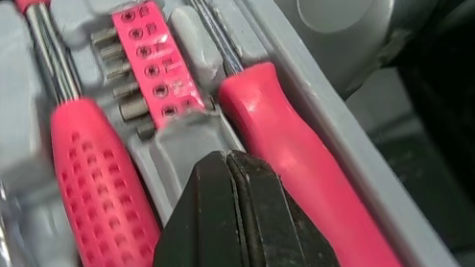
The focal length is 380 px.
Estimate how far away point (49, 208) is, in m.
0.11
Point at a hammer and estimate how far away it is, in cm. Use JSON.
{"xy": [92, 184], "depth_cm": 9.7}
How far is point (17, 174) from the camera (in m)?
0.10
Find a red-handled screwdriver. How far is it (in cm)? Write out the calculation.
Pixel: (318, 184)
Endpoints: (255, 154), (305, 123)
Size in pixels = sqrt((305 - 255)^2 + (154 - 123)^2) = 59 px
Physical size: about 1.6 cm
Distance = focal length * physical size / size in pixels = 380 * 1.6 / 59 = 10.3 cm
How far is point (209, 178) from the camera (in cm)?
7.8
